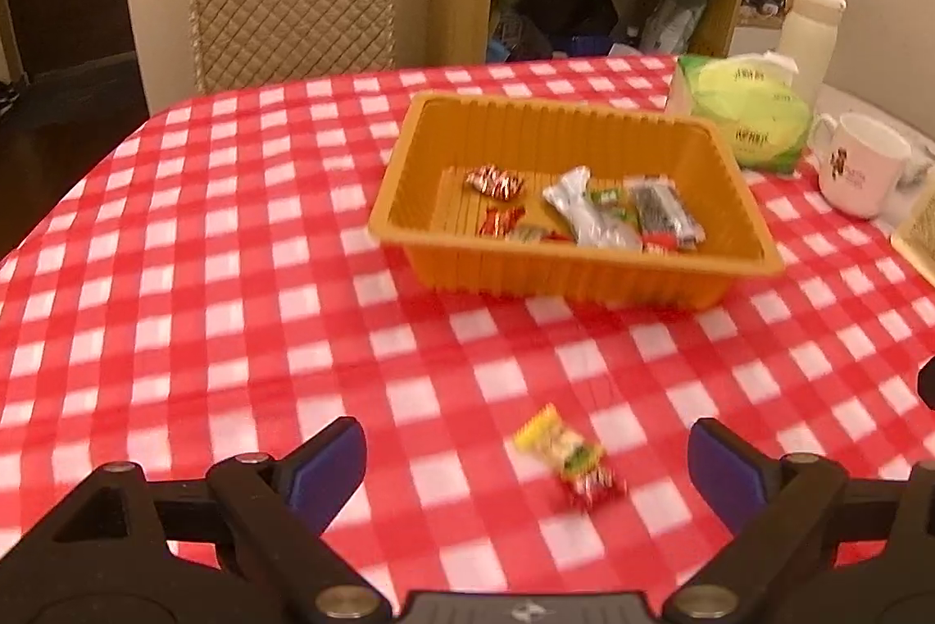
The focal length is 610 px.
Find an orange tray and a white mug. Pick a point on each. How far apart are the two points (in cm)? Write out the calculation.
Orange tray: pixel (427, 211), depth ≈ 47.5 cm
White mug: pixel (864, 157), depth ≈ 51.4 cm
Gap in the image plane ≈ 40.6 cm
Depth gap = 51.4 - 47.5 = 3.9 cm
Distance = √(gap in the image plane² + depth gap²) = √(40.6² + 3.9²) = 40.8 cm
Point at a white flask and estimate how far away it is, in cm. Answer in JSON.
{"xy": [814, 8], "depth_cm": 58.5}
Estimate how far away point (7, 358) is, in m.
0.325
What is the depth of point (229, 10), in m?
1.012
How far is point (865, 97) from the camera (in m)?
1.278
